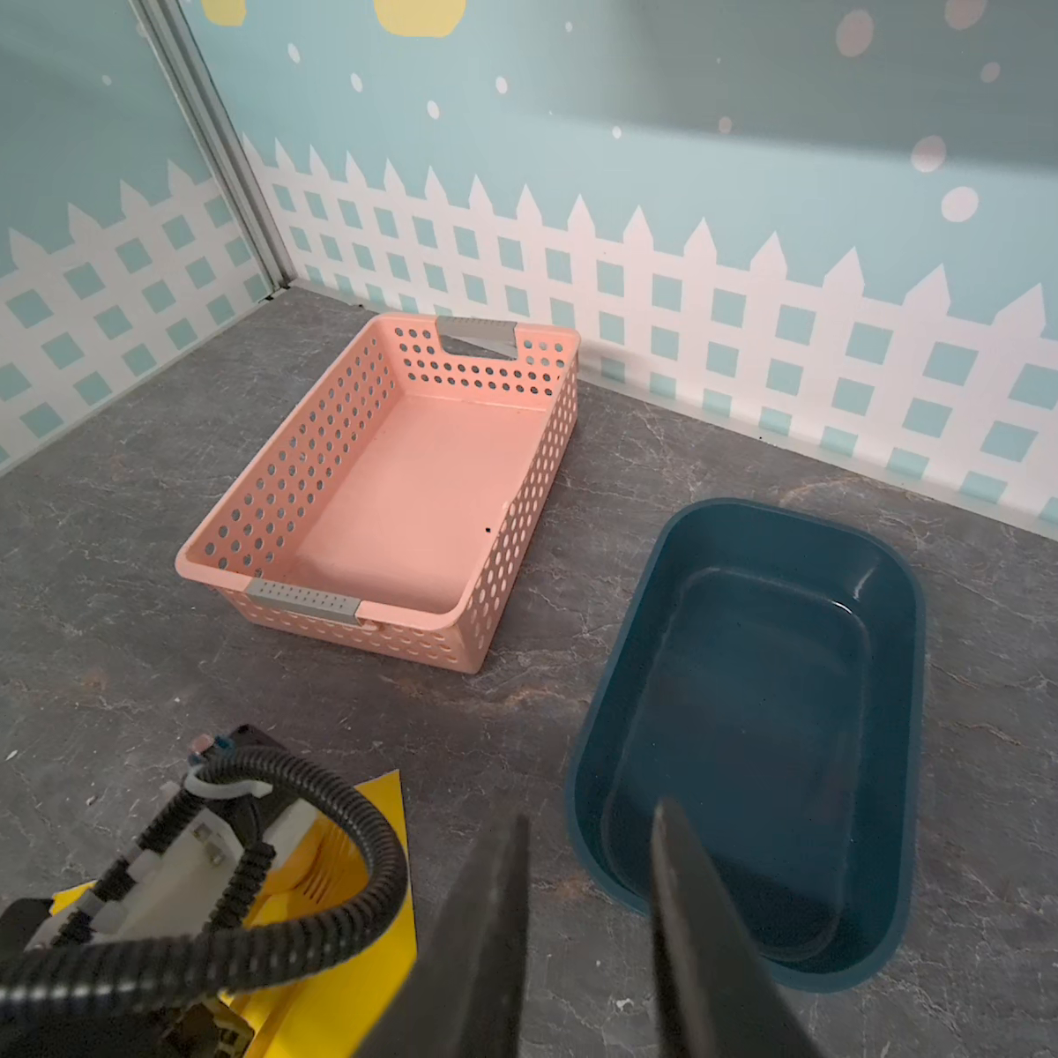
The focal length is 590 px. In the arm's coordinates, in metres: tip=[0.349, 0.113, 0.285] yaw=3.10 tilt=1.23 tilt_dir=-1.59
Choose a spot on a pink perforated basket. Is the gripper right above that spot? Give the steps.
Pink perforated basket: at (365, 538)
Where the gripper would land: (613, 1027)
Error right in the image ~ -0.199 m
Error up in the image ~ 0.302 m
Image right, in the arm's axes = (cos(yaw), sin(yaw)) = (cos(3.10), sin(3.10)) = (-0.999, 0.042)
Image up, in the arm's axes = (-sin(yaw), cos(yaw)) = (-0.042, -0.999)
Move = error right * image right + error up * image up = -0.199 * (-0.999, 0.042) + 0.302 * (-0.042, -0.999) = (0.186, -0.310) m
Goal = tip + move = (0.349, 0.113) + (0.186, -0.310) = (0.535, -0.197) m
Length of the move = sqrt(0.186**2 + (-0.310)**2) = 0.362 m
Lined up (within 0.02 m)? 0.362 >= 0.02, so no
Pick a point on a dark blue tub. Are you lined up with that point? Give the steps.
Dark blue tub: at (758, 696)
Where the gripper would land: (613, 1027)
Error right in the image ~ 0.101 m
Error up in the image ~ 0.156 m
Image right, in the arm's axes = (cos(yaw), sin(yaw)) = (cos(3.10), sin(3.10)) = (-0.999, 0.042)
Image up, in the arm's axes = (-sin(yaw), cos(yaw)) = (-0.042, -0.999)
Move = error right * image right + error up * image up = 0.101 * (-0.999, 0.042) + 0.156 * (-0.042, -0.999) = (-0.107, -0.152) m
Goal = tip + move = (0.349, 0.113) + (-0.107, -0.152) = (0.242, -0.039) m
Length of the move = sqrt((-0.107)**2 + (-0.152)**2) = 0.186 m
Lined up (within 0.02 m)? 0.186 >= 0.02, so no
